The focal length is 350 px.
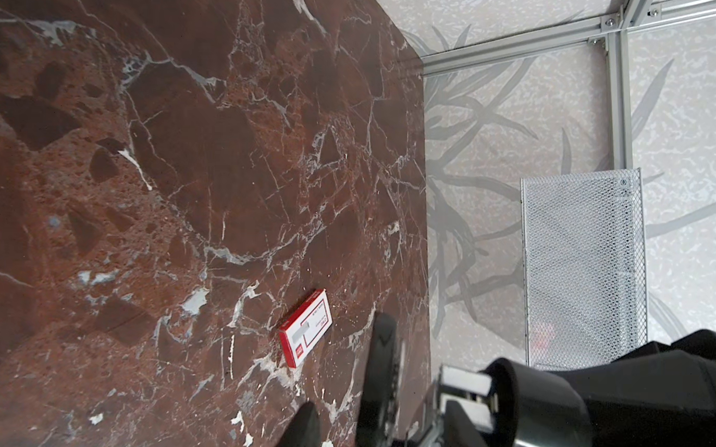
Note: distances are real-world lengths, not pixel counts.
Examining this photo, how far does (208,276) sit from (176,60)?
0.467ft

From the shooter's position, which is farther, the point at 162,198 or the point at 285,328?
the point at 285,328

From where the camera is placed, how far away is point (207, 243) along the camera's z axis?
0.266 m

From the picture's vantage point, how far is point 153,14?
233 millimetres

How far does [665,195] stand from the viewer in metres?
0.600

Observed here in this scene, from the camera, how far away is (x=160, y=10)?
237 mm

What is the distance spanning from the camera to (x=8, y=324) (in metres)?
0.172

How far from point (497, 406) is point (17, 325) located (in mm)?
212

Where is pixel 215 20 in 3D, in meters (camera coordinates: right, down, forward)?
(-0.108, -0.146, 0.276)

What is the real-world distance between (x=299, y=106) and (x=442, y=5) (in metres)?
0.399

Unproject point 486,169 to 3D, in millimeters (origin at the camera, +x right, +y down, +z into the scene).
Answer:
(281, -110, 746)

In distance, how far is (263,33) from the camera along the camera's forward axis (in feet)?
1.053

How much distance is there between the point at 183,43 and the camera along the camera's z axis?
25.1 cm

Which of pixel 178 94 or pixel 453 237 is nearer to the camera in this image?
pixel 178 94

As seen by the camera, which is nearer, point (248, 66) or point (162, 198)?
point (162, 198)

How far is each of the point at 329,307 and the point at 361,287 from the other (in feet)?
0.273

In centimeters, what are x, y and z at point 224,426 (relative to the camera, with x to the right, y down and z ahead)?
(-10.1, 14.5, 27.6)

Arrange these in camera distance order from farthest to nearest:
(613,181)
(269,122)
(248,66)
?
(613,181)
(269,122)
(248,66)

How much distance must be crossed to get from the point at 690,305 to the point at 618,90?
14.93 inches

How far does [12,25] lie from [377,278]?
16.92 inches

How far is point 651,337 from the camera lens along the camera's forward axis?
2.000 feet

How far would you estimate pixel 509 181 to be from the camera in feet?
2.380

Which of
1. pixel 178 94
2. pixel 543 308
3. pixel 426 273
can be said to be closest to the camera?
pixel 178 94
